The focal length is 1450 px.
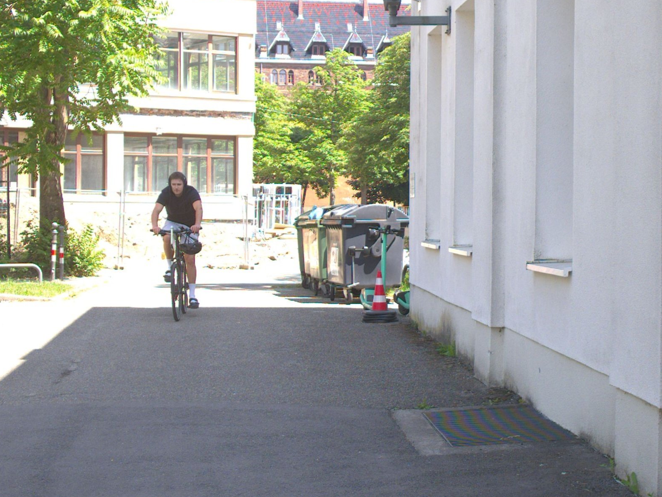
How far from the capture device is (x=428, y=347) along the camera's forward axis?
14654 millimetres

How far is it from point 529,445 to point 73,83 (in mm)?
21822

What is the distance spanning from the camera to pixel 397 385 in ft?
38.6

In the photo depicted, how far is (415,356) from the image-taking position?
548 inches

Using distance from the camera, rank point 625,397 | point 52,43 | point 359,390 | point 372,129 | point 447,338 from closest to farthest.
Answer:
point 625,397, point 359,390, point 447,338, point 52,43, point 372,129

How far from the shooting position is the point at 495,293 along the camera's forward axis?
11412mm

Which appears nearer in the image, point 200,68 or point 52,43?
point 52,43

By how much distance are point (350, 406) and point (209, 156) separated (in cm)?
4918

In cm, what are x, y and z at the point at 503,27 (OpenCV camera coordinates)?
(133, -168, 1107)

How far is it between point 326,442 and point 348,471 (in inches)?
38.0

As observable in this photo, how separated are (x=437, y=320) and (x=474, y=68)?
327cm

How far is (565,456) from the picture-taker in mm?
8323

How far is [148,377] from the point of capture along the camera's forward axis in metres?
12.4

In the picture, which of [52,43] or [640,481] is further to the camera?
[52,43]

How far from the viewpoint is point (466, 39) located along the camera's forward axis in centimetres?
1371

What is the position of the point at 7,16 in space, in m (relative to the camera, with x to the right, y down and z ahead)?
(-6.74, -4.79, 30.17)

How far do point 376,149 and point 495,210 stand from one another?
59.5 metres

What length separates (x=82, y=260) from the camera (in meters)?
28.8

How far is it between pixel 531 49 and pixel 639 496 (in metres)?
4.30

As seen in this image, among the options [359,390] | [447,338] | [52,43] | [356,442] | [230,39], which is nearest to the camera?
[356,442]

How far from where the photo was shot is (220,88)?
59669 mm

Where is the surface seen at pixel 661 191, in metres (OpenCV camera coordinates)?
(1.56, -0.27, 6.82)

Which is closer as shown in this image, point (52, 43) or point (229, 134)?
point (52, 43)
